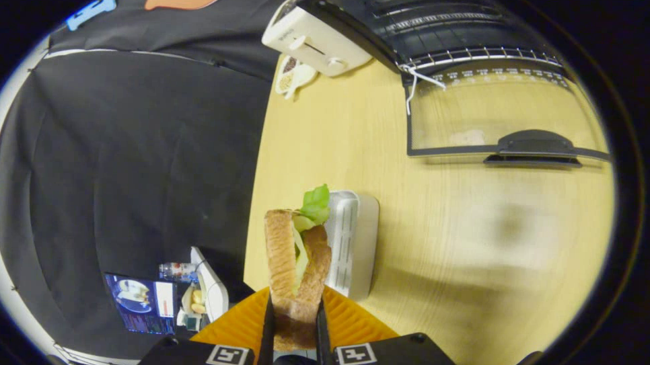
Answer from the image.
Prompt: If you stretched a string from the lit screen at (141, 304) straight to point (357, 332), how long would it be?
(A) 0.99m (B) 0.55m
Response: (A)

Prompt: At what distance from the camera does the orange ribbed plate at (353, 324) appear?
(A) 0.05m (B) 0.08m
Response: (B)

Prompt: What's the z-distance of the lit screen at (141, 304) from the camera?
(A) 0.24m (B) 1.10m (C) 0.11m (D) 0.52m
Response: (D)

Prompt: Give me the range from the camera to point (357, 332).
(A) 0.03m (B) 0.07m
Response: (B)

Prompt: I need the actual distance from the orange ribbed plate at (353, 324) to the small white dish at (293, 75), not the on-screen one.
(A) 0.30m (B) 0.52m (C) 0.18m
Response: (B)

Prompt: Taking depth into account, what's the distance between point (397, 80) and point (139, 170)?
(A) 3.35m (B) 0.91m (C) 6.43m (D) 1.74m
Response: (B)

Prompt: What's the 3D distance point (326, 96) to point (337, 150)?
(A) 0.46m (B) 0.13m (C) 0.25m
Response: (B)

